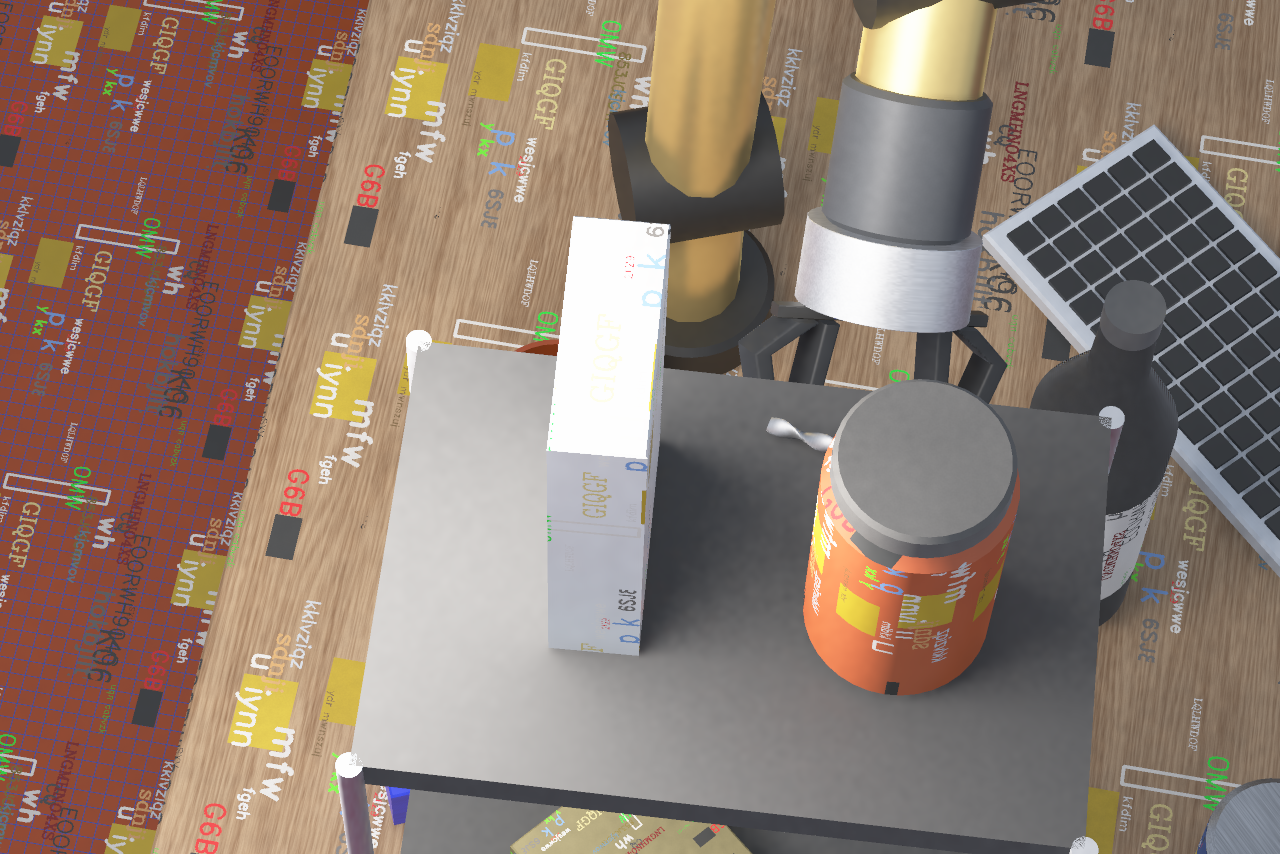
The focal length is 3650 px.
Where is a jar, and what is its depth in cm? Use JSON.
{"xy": [910, 536], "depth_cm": 129.1}
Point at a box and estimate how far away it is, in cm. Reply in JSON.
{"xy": [605, 433], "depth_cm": 126.9}
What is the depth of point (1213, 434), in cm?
205.8
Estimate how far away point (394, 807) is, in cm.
193.1
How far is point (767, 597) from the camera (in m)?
1.428
